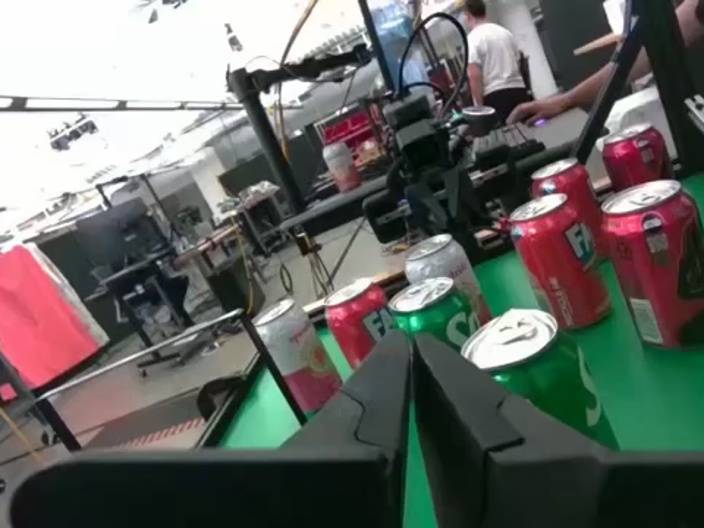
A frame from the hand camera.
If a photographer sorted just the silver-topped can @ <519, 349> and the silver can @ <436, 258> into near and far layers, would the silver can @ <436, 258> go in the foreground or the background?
the background

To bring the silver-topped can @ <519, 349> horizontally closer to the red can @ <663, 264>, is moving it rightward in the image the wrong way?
no

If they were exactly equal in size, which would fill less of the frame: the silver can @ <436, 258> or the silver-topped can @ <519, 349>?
the silver can

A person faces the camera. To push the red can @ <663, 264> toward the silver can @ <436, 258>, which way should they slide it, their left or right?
right

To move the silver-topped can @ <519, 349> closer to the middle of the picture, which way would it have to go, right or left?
left

